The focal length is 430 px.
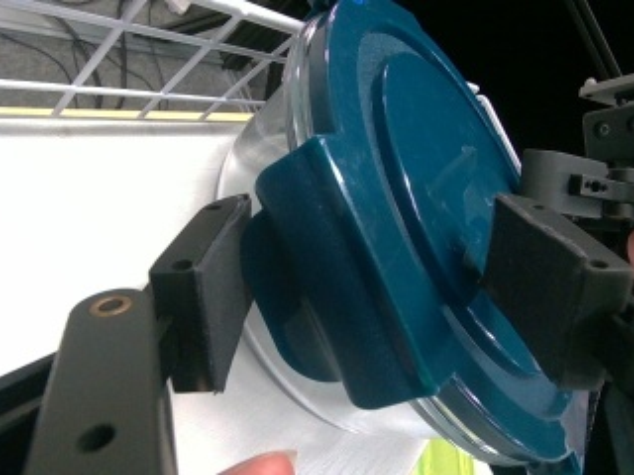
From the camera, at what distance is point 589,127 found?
0.242 metres

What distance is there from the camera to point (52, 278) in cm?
10.3

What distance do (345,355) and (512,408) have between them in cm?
4.6

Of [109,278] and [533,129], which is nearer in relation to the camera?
[109,278]

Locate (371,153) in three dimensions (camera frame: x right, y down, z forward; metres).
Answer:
(0.012, -0.018, 0.092)

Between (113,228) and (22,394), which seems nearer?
(22,394)

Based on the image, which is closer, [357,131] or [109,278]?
[357,131]

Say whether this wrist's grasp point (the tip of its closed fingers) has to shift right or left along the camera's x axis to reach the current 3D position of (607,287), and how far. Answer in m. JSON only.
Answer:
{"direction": "right", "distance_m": 0.037}

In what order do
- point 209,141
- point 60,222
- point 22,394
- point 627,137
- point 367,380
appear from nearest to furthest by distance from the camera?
point 22,394, point 367,380, point 60,222, point 209,141, point 627,137

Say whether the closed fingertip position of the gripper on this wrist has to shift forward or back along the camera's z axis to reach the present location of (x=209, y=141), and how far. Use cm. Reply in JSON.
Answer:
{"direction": "forward", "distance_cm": 5.0}

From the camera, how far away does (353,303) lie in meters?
0.082

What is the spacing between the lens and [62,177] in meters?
0.113

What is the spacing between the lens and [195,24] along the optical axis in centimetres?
140.7

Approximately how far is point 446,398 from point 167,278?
0.061m

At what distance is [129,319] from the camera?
0.214 feet

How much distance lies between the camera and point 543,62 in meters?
1.055

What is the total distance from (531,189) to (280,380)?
11.6cm

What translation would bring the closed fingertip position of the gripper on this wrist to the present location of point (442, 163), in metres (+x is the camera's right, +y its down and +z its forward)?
(0.024, -0.016, 0.012)

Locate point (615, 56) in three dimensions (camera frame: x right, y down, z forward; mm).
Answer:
(713, -434, 979)

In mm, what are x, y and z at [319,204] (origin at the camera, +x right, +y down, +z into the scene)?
(1, -6, 81)

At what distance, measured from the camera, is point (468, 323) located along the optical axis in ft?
0.306

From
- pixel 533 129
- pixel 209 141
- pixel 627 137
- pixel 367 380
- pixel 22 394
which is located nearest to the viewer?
pixel 22 394

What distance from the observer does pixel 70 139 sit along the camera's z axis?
0.119 meters

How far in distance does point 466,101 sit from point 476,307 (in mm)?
106

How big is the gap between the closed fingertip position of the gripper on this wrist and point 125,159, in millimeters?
73

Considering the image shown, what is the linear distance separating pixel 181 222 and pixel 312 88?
0.066m

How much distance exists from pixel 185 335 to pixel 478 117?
0.152 meters
